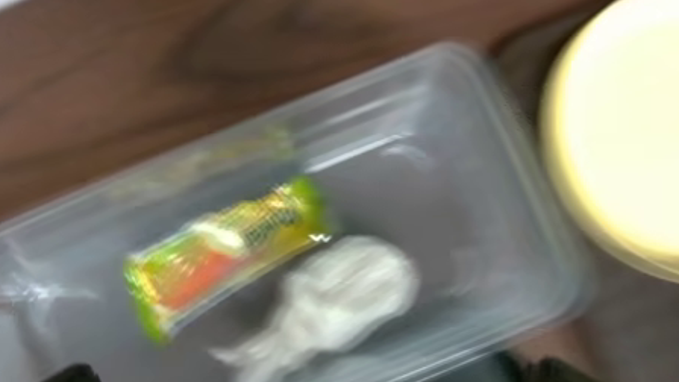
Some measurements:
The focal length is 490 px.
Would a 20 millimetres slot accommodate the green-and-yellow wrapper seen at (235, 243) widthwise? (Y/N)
N

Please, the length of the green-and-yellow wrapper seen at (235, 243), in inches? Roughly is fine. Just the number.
5

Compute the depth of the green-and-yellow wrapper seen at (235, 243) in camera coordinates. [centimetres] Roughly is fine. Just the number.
31

